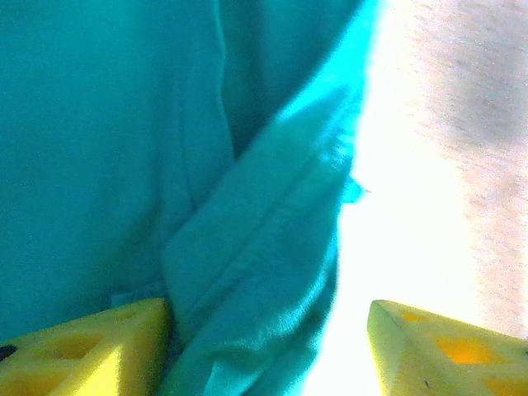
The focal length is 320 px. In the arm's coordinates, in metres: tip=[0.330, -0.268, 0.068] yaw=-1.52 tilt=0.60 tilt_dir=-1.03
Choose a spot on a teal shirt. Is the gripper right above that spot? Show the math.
Teal shirt: pixel (176, 134)
Spot straight below the gripper: (205, 256)
Offset right in the picture: about -0.011 m
Offset up in the picture: about 0.052 m
Picture right, in the arm's axes = (cos(yaw), sin(yaw)) = (cos(-1.52), sin(-1.52)) = (0.051, -0.999)
Picture up, in the arm's axes = (-sin(yaw), cos(yaw)) = (0.999, 0.051)
Move = offset right * picture right + offset up * picture up = -0.011 * (0.051, -0.999) + 0.052 * (0.999, 0.051) = (0.051, 0.014) m
Goal = tip + move = (0.330, -0.268) + (0.051, 0.014) = (0.381, -0.254) m
Length of the move = sqrt(0.051^2 + 0.014^2) = 0.053 m
Lined up (within 0.02 m)? 0.053 >= 0.02, so no
